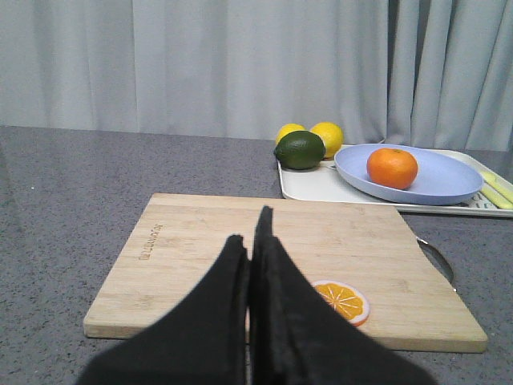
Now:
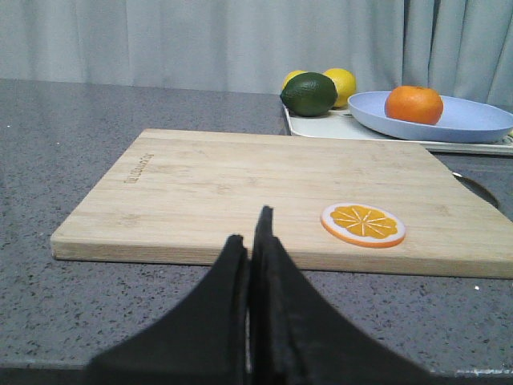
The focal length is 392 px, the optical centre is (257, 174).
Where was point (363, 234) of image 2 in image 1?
hidden
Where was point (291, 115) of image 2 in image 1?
[284, 170]
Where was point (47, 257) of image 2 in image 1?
[80, 334]
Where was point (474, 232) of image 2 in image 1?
[426, 309]
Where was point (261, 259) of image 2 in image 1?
on the gripper
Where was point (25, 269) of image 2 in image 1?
[63, 347]
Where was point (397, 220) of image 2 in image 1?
[364, 299]
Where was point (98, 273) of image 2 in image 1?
hidden
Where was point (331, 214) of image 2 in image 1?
hidden
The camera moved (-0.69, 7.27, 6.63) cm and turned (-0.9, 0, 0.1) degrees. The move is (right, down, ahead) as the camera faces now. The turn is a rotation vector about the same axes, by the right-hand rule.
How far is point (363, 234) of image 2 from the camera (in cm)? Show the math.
Match in image 1: hidden, so can't triangulate
Estimated depth: about 26.9 cm
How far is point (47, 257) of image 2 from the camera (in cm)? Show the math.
Match in image 1: (80, 334)
Lens distortion: small
Corrected for the turn = (80, 334) rotated by (0.9, 0, -0.1) degrees = (81, 327)
Parallax in y = 327 - 257 = 70 px
Pixels from centre = 327 - 174 = 153 px
Depth = (focal length * move down - pixels from centre * move ahead) / parallax = (392 * 7.27 - 153 * 6.63) / 70 = (2849.84 - 1014.39) / 70 = 1835.45 / 70 = 26.2 cm
